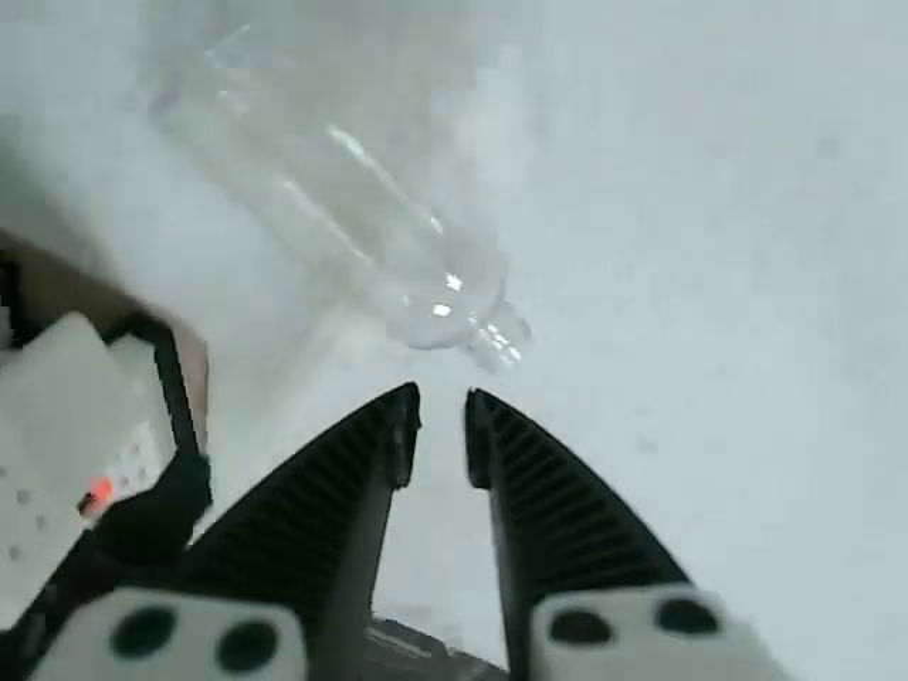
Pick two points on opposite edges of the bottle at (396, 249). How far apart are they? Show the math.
Real size ≈ 13.8 cm
Edges: (196, 59), (516, 363)
Size in the image = √((516 - 196)² + (363 - 59)²) = 441 px
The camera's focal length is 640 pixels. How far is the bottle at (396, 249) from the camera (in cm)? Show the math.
Distance from the camera = focal length × real size / size in the image = 640 × 13.8 / 441 = 20.0 cm
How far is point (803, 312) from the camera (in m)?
0.22
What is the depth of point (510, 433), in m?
0.12
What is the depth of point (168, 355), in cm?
22.2
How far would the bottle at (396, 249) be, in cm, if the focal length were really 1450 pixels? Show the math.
Distance from the camera = focal length × real size / size in the image = 1450 × 13.8 / 441 = 45.4 cm
